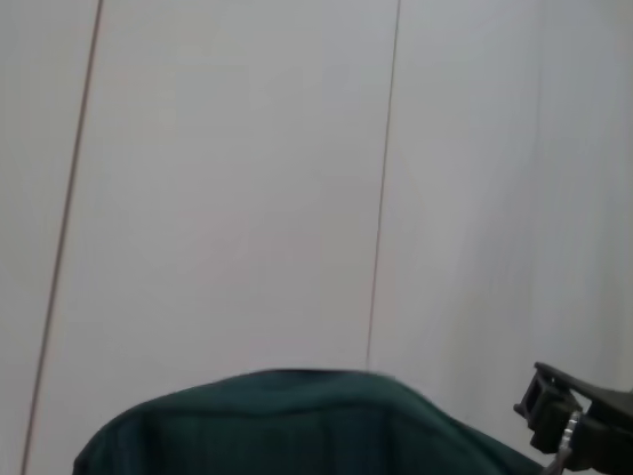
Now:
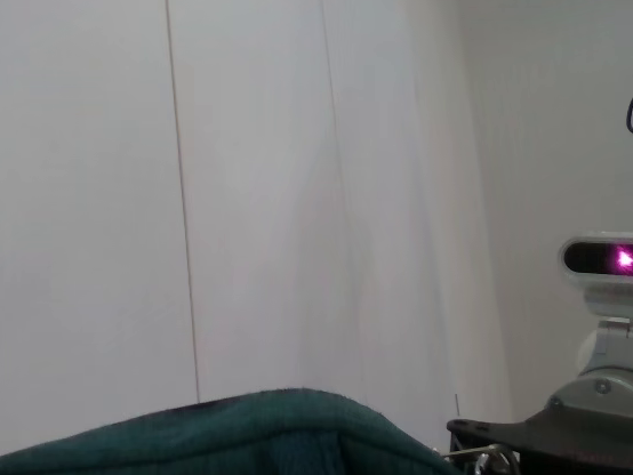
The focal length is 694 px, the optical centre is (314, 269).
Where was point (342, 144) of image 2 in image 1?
[539, 182]
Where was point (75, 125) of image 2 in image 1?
[302, 139]
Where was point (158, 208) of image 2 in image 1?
[357, 220]
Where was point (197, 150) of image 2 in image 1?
[399, 172]
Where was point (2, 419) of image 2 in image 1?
[207, 377]
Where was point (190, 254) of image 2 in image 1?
[378, 265]
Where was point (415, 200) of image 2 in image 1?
[608, 247]
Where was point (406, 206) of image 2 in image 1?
[597, 252]
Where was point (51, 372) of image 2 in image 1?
[250, 346]
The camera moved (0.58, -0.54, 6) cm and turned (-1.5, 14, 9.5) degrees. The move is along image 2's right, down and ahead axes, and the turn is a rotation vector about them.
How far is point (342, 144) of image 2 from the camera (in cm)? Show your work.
In image 1: (539, 182)
Lens distortion: small
With the camera's turn undone = (539, 182) rotated by (1.5, -14, -9.5) degrees = (345, 147)
Parallax in x = 345 - 342 = 3 px, too small to triangulate
Estimated depth ≈ 108.7 cm
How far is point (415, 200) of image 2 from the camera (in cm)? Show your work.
In image 1: (608, 247)
Lens distortion: small
With the camera's turn undone = (608, 247) rotated by (1.5, -14, -9.5) degrees = (416, 199)
Parallax in x = 416 - 415 = 1 px, too small to triangulate
Estimated depth ≈ 131.8 cm
